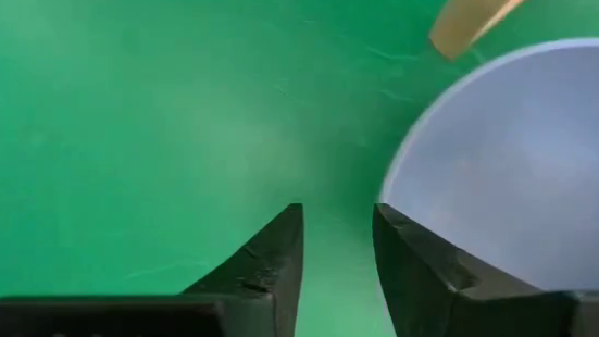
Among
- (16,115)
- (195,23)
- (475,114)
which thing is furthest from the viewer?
(16,115)

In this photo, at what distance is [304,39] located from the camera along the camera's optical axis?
8.46 inches

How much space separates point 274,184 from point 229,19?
0.358 ft

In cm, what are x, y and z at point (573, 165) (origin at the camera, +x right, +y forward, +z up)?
(12.8, 15.9, 0.1)

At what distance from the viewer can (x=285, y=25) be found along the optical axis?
0.713 ft

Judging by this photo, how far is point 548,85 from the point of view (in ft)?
0.443

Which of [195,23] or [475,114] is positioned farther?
[195,23]

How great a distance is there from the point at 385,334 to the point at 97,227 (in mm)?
195

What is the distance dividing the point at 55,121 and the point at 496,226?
282 mm

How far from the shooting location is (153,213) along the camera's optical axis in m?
0.230

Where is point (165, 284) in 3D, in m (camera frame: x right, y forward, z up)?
(-0.085, 0.227, -0.074)

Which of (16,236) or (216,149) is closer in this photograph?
(216,149)

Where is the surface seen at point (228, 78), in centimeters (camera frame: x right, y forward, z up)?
(-4.4, 22.3, 5.7)

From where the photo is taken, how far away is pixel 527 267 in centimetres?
16.8

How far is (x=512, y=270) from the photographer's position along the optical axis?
6.63 inches

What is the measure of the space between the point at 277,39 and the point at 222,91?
0.156 ft

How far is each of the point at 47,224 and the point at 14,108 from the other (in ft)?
0.284

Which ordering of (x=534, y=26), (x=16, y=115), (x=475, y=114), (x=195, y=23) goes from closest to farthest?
(x=475, y=114) < (x=534, y=26) < (x=195, y=23) < (x=16, y=115)

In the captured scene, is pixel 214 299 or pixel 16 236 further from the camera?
pixel 16 236

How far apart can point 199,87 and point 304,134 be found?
0.075 metres

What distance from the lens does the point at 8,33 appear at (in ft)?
0.841

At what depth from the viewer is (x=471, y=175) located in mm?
167

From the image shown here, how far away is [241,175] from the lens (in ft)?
0.721
